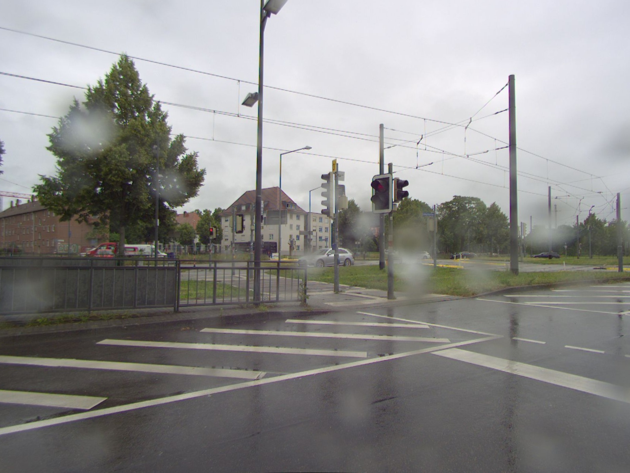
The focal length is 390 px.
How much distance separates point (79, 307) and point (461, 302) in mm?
8973

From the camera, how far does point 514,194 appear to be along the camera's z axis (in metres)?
17.1

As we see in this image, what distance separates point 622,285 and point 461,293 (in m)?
6.08

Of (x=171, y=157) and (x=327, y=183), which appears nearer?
(x=327, y=183)

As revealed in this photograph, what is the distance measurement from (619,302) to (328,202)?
786 centimetres

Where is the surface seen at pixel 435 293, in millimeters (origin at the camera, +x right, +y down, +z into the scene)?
(3308, 1494, 10634)

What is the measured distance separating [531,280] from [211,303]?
10.4 metres

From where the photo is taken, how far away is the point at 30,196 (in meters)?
25.3

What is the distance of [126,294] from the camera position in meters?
6.86

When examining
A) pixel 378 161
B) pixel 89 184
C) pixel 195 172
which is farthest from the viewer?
pixel 195 172

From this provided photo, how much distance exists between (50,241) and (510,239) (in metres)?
82.0

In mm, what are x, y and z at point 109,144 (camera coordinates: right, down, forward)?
(-12796, -5528, 24138)

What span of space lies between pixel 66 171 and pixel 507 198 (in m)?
28.2

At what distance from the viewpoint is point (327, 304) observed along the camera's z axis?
8.41 metres

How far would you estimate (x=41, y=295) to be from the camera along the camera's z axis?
6.23 metres

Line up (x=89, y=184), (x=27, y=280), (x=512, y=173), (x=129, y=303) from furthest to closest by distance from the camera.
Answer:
(x=89, y=184)
(x=512, y=173)
(x=129, y=303)
(x=27, y=280)

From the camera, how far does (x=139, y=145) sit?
25.5 m

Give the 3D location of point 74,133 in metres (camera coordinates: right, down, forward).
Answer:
(-15.45, -6.33, 24.87)

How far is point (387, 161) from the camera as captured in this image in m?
10.4

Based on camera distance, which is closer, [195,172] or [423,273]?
[423,273]

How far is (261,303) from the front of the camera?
7.96 meters

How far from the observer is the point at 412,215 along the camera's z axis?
245ft

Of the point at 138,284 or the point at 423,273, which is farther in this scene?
the point at 423,273
